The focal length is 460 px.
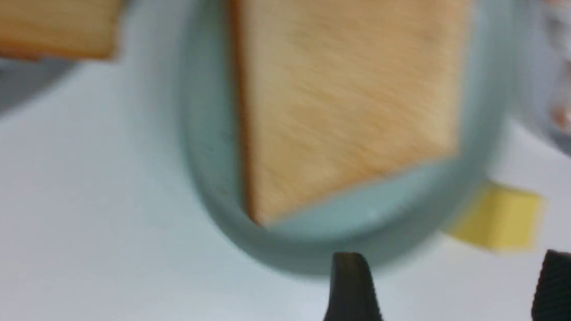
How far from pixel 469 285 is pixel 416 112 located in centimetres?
14.1

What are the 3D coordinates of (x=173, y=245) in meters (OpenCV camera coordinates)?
(-0.049, 0.037, 0.201)

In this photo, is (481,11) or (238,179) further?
(481,11)

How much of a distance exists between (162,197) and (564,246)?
30.5 centimetres

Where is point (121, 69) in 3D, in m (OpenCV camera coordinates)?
(-0.063, -0.035, 0.178)

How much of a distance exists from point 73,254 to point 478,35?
22.7 centimetres

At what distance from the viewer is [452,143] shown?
24.8 cm

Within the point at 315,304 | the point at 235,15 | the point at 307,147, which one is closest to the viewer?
the point at 235,15

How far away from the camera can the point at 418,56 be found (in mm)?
217

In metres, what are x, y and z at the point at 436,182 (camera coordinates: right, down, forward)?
(0.085, 0.013, 0.265)

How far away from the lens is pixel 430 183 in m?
0.265

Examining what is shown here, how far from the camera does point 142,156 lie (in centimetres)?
18.8

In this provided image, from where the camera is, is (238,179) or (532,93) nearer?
(238,179)

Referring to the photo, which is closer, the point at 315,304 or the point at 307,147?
the point at 307,147

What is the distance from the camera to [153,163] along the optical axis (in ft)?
0.625

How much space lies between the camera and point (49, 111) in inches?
6.64

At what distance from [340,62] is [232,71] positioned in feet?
0.147

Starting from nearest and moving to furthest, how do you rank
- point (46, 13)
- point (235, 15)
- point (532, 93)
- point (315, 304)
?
point (46, 13) → point (235, 15) → point (315, 304) → point (532, 93)

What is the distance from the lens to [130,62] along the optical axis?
0.586 ft

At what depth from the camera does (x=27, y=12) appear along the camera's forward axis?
5.02 inches

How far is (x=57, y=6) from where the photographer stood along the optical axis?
0.424 feet

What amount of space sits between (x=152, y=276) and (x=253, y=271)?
4.9 centimetres

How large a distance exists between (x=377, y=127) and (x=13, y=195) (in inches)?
6.02
